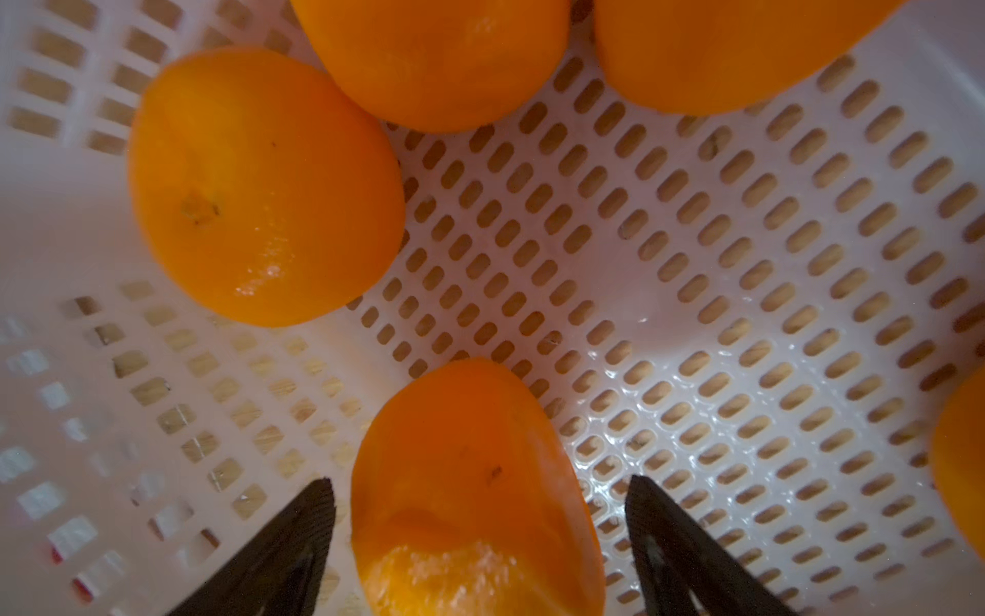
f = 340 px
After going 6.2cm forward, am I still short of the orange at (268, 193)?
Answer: no
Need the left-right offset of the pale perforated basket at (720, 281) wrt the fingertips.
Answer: right: 8.0cm
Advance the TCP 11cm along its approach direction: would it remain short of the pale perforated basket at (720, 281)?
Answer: no
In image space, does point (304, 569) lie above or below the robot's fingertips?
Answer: below
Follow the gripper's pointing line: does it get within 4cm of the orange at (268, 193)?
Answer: no
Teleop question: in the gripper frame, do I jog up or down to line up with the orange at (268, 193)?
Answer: up
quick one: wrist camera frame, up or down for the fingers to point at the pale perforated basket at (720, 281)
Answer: up
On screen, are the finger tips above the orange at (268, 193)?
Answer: no
